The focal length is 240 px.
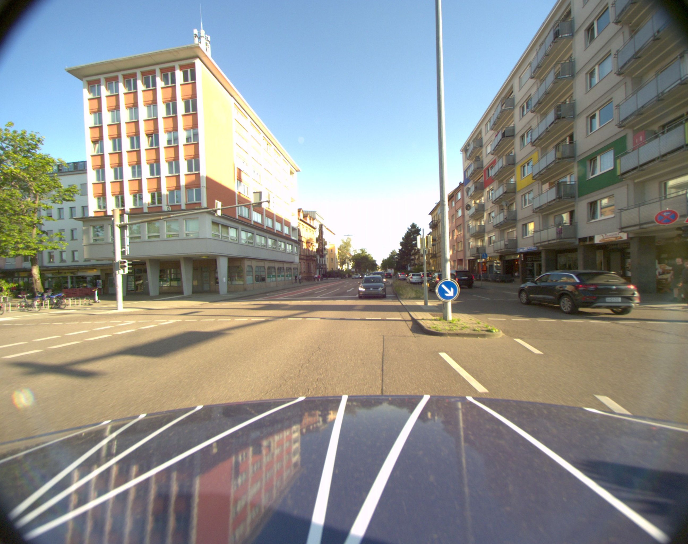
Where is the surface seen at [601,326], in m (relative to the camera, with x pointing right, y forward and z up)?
(7.87, 7.41, -1.57)

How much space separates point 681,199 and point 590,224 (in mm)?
5954

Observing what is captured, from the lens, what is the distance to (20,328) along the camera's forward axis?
1018 cm

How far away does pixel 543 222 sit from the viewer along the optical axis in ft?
66.7

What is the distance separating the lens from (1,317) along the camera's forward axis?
14600mm

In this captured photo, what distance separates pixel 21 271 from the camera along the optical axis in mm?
34164

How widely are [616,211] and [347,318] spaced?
16979 millimetres

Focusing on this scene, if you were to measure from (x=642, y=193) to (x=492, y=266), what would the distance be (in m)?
18.8

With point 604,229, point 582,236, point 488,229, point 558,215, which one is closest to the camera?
point 604,229

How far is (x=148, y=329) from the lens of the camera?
8.64m

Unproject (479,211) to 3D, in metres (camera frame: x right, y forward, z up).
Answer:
(17.52, 31.52, 8.28)

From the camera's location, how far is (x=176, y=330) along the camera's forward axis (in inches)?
325

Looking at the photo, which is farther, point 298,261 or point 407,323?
point 298,261

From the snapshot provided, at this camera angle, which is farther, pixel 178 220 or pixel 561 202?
pixel 178 220

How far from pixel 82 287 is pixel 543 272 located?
54.1 meters

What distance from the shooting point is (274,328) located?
7.83m

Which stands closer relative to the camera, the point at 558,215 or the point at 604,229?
the point at 604,229

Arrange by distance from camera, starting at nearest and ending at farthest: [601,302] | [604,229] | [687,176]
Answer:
[601,302]
[687,176]
[604,229]

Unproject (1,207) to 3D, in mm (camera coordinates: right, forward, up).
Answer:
(-25358, 17814, 4935)

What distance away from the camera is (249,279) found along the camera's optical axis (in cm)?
2977

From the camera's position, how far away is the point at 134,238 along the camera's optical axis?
2380 centimetres

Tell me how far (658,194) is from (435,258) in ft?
158

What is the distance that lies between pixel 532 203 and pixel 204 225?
28.9 meters
